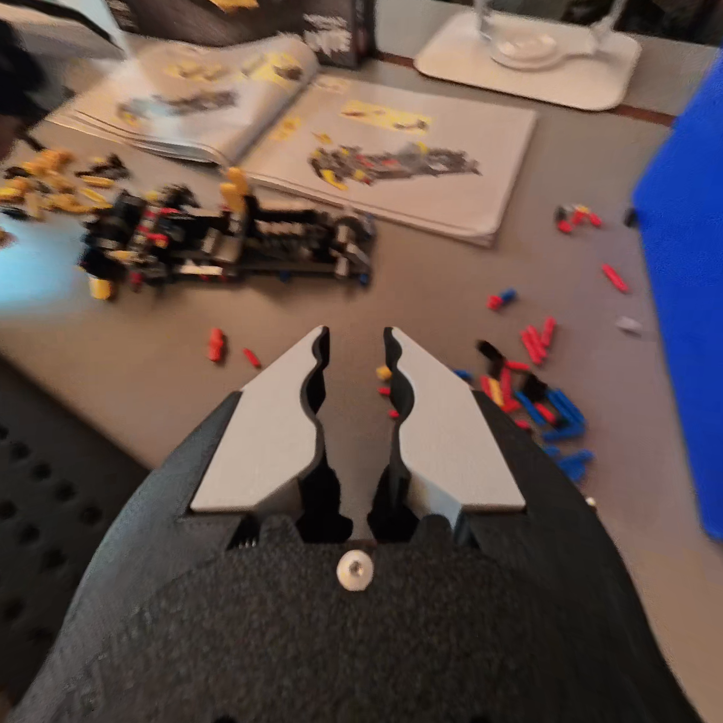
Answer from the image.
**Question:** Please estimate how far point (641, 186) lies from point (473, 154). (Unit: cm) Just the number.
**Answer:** 14.2

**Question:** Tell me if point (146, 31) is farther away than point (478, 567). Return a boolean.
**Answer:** true

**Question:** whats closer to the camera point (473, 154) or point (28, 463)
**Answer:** point (28, 463)

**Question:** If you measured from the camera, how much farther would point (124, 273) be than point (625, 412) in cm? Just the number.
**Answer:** 6.9

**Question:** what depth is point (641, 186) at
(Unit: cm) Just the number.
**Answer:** 24.8

